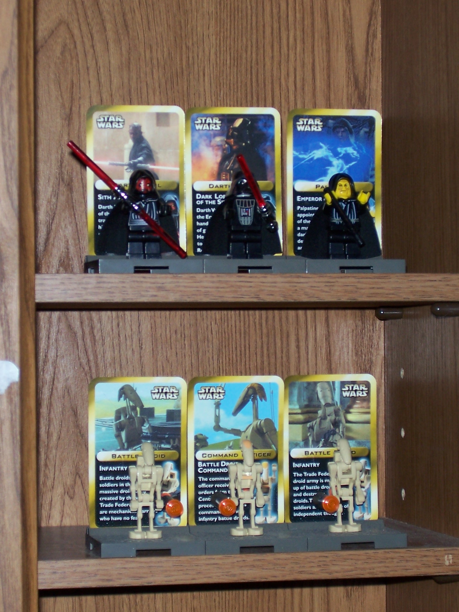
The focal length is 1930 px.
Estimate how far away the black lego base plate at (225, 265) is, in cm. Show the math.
Edge pixels: (84, 263), (405, 263)
Physical span ≈ 15.0 cm
Apparent span = 405 - 84 = 321 px
Distance from the camera = focal length · physical span / apparent span = 1930 · 15.0 / 321 = 90.2 cm
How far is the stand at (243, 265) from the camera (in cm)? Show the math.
Edge pixels: (83, 265), (405, 263)
Physical span ≈ 15.1 cm
Apparent span = √((405 - 83)² + (265 - 263)²) = 322 px
Distance from the camera = focal length · physical span / apparent span = 1930 · 15.1 / 322 = 90.5 cm
